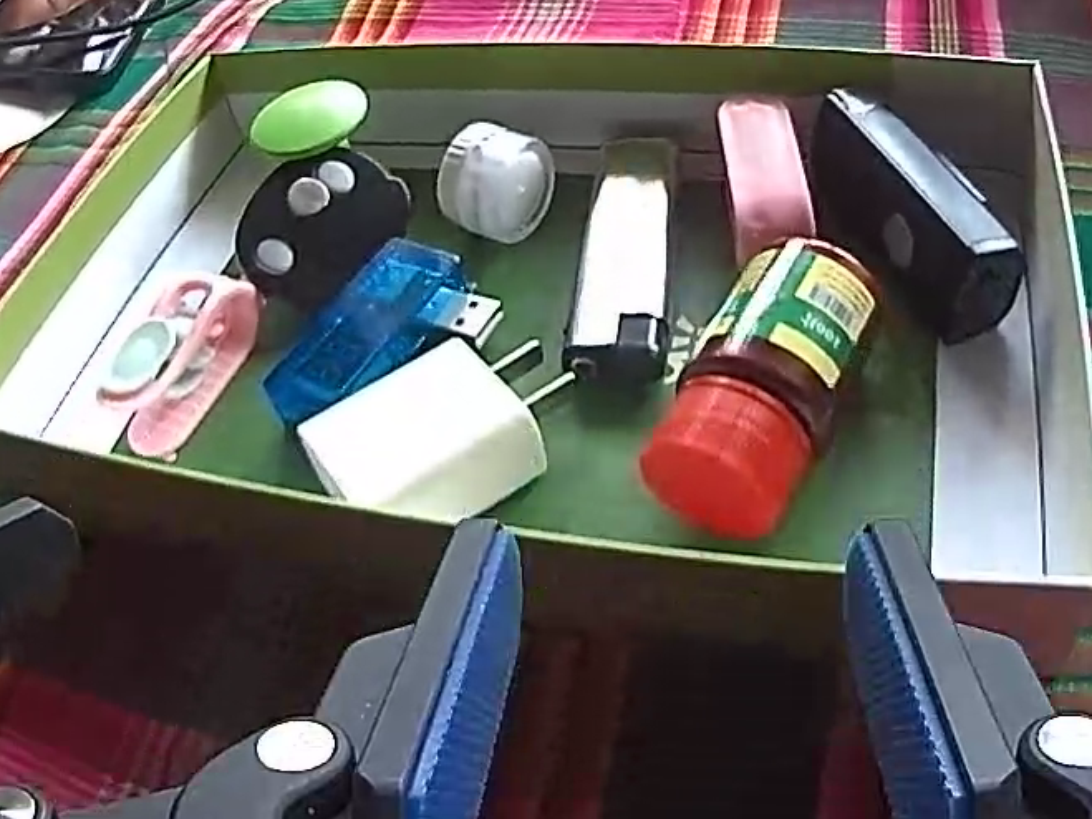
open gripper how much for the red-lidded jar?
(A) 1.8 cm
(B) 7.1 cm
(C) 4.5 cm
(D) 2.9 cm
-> (D) 2.9 cm
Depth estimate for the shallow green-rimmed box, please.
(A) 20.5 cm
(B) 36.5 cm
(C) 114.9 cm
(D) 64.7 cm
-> (A) 20.5 cm
